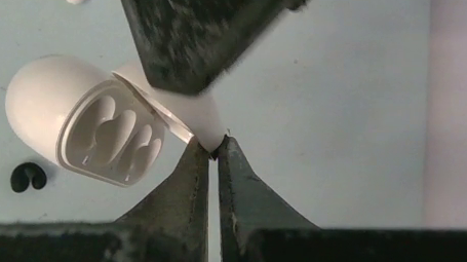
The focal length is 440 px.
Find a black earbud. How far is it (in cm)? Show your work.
Location: (29, 174)
Endpoints: (11, 179), (45, 174)
Apparent size = √((45 − 11)² + (179 − 174)²) = 34 px
True size ≈ 2.5 cm
Distance from the camera = focal length × true size / apparent size = 440 × 2.5 / 34 = 32.4 cm
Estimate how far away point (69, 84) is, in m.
0.102
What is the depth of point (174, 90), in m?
0.087
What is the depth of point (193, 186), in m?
0.098
